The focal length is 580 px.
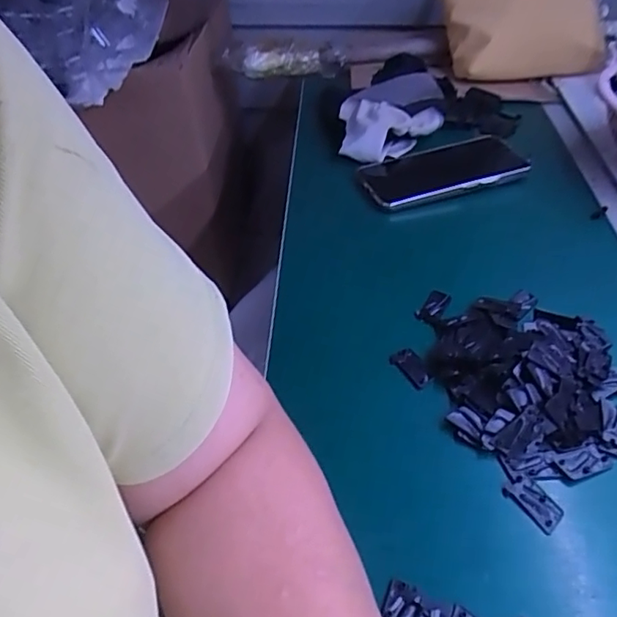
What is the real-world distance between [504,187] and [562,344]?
0.215 metres

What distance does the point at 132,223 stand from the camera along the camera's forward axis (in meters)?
0.242

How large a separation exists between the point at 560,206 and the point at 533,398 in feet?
0.840

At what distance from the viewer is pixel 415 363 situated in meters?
0.412

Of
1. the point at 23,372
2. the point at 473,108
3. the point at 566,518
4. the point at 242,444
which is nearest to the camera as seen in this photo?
the point at 23,372

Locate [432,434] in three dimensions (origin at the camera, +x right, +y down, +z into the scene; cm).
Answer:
(8.0, 8.1, 37.1)

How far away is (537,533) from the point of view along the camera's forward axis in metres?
0.322

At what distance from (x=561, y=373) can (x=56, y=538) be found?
31.2cm

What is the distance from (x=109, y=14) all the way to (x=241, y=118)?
33.2 centimetres

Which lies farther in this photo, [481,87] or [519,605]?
[481,87]

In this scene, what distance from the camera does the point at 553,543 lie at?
0.317 m

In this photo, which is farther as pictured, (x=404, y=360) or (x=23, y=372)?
(x=404, y=360)

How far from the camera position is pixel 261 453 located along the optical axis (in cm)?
26.7

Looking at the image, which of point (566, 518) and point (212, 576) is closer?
point (212, 576)

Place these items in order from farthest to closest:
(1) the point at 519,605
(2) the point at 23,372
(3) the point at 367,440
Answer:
(3) the point at 367,440 → (1) the point at 519,605 → (2) the point at 23,372

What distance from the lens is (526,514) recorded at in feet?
1.079

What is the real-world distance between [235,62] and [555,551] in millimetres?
709

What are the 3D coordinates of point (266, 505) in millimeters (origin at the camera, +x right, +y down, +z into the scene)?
(-18, 85, 250)

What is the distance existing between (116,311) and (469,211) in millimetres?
393

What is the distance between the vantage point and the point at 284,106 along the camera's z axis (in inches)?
36.40

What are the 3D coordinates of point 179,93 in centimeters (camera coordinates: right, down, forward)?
(-16.6, -27.6, 74.2)

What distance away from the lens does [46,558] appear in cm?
17.3

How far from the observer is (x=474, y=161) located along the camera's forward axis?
615mm
